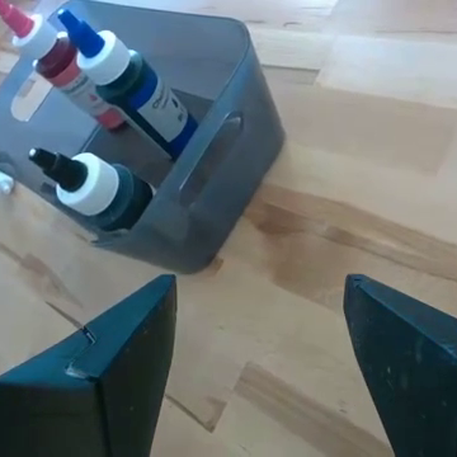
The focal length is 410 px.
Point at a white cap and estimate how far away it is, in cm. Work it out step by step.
Location: (89, 201)
Edges: (77, 209), (102, 161)
Apparent span = √((102 − 77)² + (209 − 161)²) = 54 px
True span ≈ 2.6 cm
Distance from the camera = focal length × true span / apparent span = 410 × 2.6 / 54 = 19.7 cm
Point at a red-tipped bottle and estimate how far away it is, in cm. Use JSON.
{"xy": [45, 45], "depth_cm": 27.6}
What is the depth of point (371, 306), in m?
0.092
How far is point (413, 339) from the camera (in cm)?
7.6
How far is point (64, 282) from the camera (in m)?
0.315
